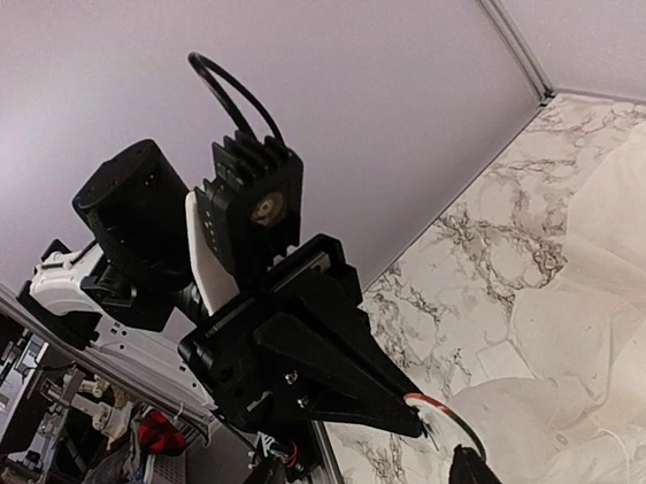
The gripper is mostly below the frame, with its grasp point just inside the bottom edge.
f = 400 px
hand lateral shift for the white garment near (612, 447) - right: 0.174m
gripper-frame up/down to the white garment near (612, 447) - down: 0.115m
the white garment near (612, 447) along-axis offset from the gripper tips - 0.080m
